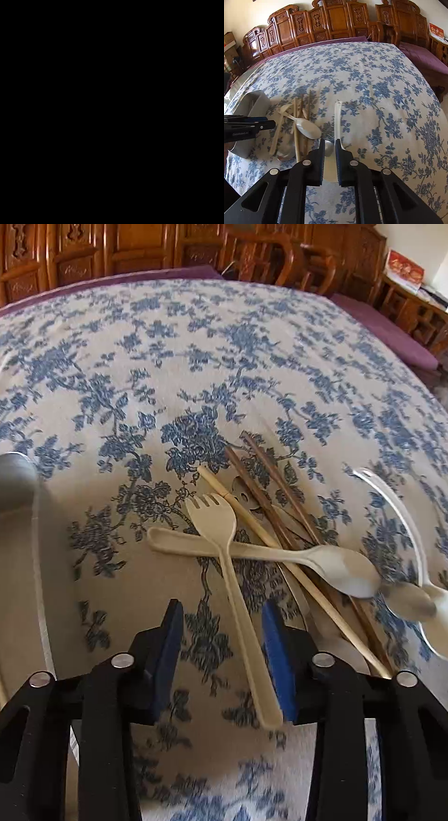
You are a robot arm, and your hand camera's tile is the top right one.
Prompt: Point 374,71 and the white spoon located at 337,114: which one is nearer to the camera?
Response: the white spoon located at 337,114

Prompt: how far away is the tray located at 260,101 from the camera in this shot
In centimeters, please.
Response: 24.4cm

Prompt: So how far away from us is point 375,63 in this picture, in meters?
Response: 0.345m

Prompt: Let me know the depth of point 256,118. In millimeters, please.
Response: 190mm

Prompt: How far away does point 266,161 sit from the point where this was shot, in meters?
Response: 0.180m

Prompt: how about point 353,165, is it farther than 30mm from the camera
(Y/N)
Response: Y

